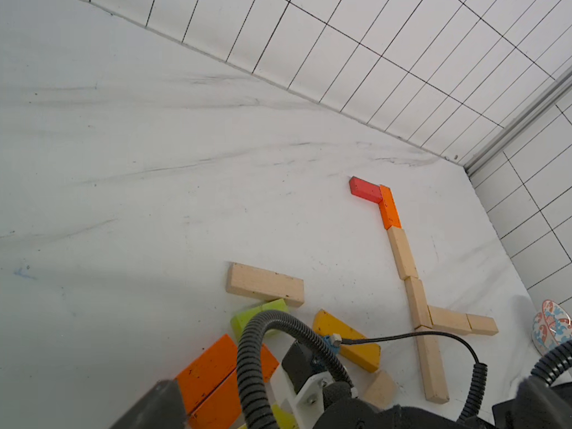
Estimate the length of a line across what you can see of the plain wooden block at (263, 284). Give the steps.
True span ≈ 9.0 cm
Edges: (227, 276), (304, 293)
Span in the image = √((304 - 227)² + (293 - 276)²) = 79 px
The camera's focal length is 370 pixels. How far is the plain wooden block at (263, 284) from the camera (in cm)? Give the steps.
Distance from the camera = focal length · true span / span in the image = 370 · 9.0 / 79 = 42.2 cm
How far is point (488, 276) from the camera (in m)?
0.751
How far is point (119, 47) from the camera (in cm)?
51.5
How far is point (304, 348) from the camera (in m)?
0.284
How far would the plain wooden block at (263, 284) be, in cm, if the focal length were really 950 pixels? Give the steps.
Distance from the camera = focal length · true span / span in the image = 950 · 9.0 / 79 = 108.2 cm
